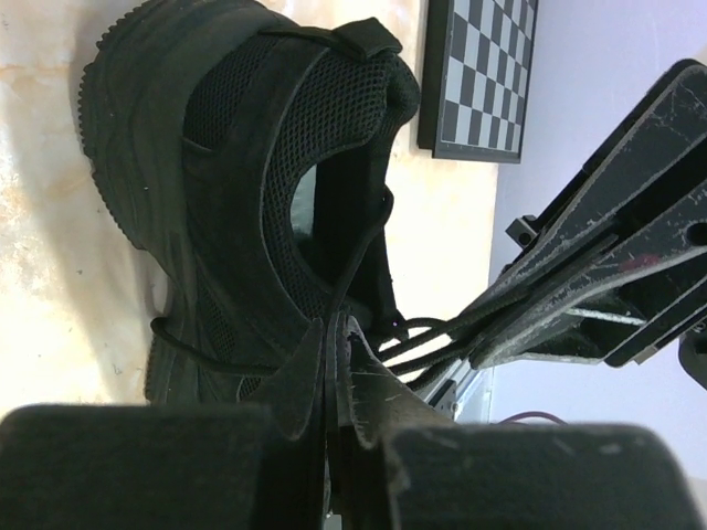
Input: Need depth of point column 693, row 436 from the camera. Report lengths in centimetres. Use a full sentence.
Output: From the lens, point column 693, row 436 is about 70.3 centimetres away.
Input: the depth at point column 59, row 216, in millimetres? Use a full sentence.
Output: In this image, the depth of point column 59, row 216 is roughly 177 millimetres.
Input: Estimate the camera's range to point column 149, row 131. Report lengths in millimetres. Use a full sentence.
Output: Point column 149, row 131 sits 163 millimetres from the camera.
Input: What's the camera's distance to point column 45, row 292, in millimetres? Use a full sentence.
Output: Measured from the camera, point column 45, row 292 is 177 millimetres away.
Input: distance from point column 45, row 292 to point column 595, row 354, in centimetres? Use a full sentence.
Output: Measured point to point, point column 45, row 292 and point column 595, row 354 are 21.7 centimetres apart.
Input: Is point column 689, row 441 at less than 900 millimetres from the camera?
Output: yes
